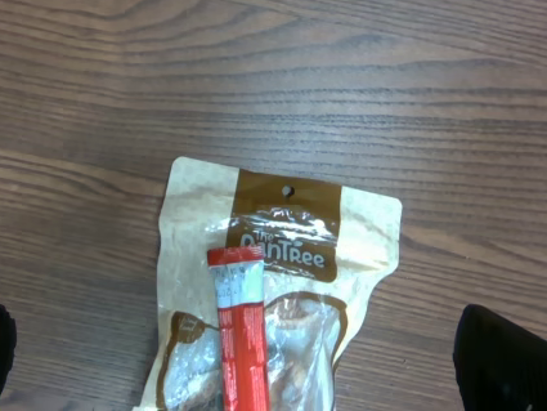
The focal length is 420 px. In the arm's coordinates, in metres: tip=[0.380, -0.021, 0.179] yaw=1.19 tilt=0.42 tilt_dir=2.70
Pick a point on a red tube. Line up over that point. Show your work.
Red tube: at (237, 263)
Going straight down, the gripper lands at: (220, 226)
Error right in the picture ≈ 0.009 m
Error up in the picture ≈ -0.021 m
Picture right, in the arm's axes = (cos(yaw), sin(yaw)) = (cos(1.19), sin(1.19)) = (0.372, 0.928)
Picture up, in the arm's axes = (-sin(yaw), cos(yaw)) = (-0.928, 0.372)
Move = error right × picture right + error up × picture up = 0.009 × (0.372, 0.928) + (-0.021) × (-0.928, 0.372) = (0.023, 0.001) m
New position = tip + move = (0.380, -0.021) + (0.023, 0.001) = (0.403, -0.020) m
Distance to move = √(0.023² + 0.001²) = 0.023 m
Lined up to begin with (within 0.02 m)? 0.023 ≥ 0.02, so no
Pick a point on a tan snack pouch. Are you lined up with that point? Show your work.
Tan snack pouch: at (323, 224)
Going straight down, the gripper lands at: (220, 226)
Error right in the picture ≈ 0.066 m
Error up in the picture ≈ 0.000 m
Picture right, in the arm's axes = (cos(yaw), sin(yaw)) = (cos(1.19), sin(1.19)) = (0.372, 0.928)
Picture up, in the arm's axes = (-sin(yaw), cos(yaw)) = (-0.928, 0.372)
Move = error right × picture right + error up × picture up = 0.066 × (0.372, 0.928) + 0.000 × (-0.928, 0.372) = (0.025, 0.061) m
New position = tip + move = (0.380, -0.021) + (0.025, 0.061) = (0.405, 0.040) m
Distance to move = √(0.025² + 0.061²) = 0.066 m
Lined up (within 0.02 m)? 0.066 ≥ 0.02, so no
